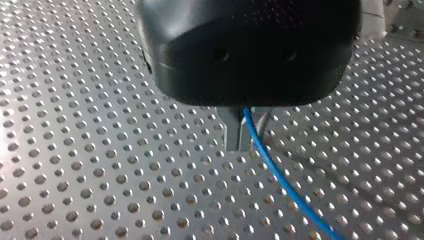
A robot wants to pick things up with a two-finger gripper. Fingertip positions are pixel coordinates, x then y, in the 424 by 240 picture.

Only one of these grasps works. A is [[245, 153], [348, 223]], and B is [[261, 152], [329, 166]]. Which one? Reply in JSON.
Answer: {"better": "A", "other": "finger_hits_object"}

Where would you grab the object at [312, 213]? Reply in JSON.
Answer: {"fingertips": [[233, 146], [359, 172]]}

